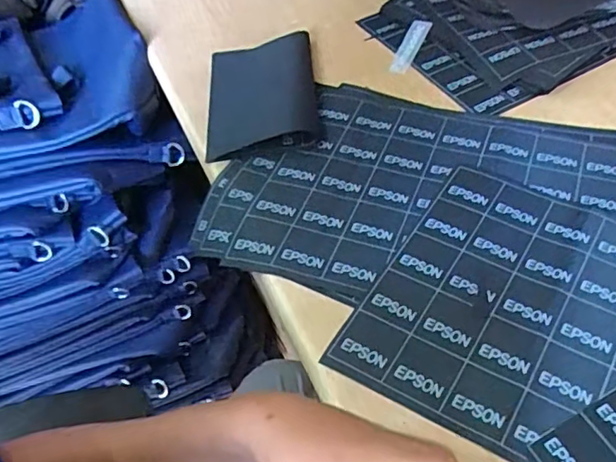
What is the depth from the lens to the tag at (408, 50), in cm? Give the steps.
Edge pixels: (424, 20), (396, 73)
Actual size across the view ≈ 6.1 cm
Apparent size = √((424 - 396)² + (73 - 20)²) = 60 px
Focal length ≈ 560 px
Depth = focal length · actual size / apparent size = 560 · 6.1 / 60 = 56.9 cm
